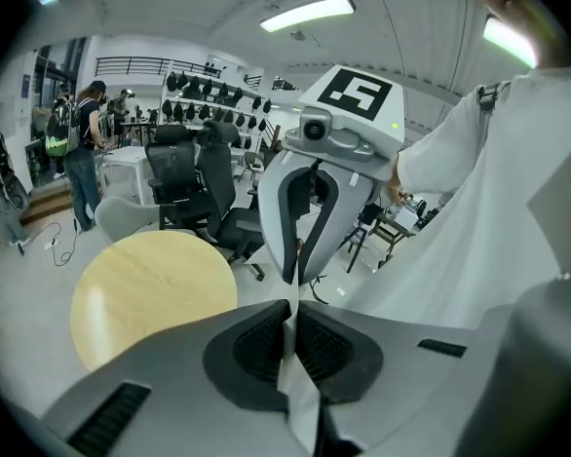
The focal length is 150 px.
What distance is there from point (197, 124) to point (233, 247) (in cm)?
228.7

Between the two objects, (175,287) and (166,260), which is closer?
(175,287)

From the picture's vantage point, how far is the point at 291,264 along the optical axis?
4.02 inches

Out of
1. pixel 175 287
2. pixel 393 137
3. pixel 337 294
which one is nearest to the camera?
pixel 393 137

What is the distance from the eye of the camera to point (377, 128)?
9.0cm

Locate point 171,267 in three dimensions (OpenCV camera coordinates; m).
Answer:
(-0.401, 0.137, 0.437)

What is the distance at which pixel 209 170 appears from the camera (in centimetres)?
78.1

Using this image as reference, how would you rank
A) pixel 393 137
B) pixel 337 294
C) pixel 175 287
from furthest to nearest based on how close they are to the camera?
pixel 337 294 > pixel 175 287 > pixel 393 137

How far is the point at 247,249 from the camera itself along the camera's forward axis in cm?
107.6

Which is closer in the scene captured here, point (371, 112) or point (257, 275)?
point (371, 112)

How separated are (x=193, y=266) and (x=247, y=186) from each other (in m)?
2.819

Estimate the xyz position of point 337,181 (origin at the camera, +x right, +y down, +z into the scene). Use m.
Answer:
(0.042, -0.038, 0.112)

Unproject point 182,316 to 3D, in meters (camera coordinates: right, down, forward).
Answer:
(-0.294, 0.250, 0.337)

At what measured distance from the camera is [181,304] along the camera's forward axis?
361mm

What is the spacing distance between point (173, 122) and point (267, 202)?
278.6cm

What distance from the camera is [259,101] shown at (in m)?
2.269

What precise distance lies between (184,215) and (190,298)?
0.898m

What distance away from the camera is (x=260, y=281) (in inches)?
52.96

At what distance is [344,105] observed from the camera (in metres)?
0.097

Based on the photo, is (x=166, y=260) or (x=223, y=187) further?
(x=223, y=187)

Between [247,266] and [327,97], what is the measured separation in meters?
1.479

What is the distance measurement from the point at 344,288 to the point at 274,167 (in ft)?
5.886

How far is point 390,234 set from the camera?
2.499 m
